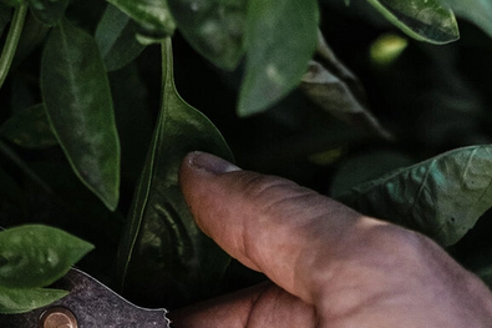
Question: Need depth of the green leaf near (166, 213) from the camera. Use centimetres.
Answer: 43.8

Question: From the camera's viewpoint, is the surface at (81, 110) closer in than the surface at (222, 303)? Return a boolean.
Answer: True

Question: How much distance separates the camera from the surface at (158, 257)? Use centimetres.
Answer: 44.2

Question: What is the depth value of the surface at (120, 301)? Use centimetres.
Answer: 42.6

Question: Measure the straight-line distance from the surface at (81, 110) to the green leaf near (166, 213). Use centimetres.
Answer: 5.6

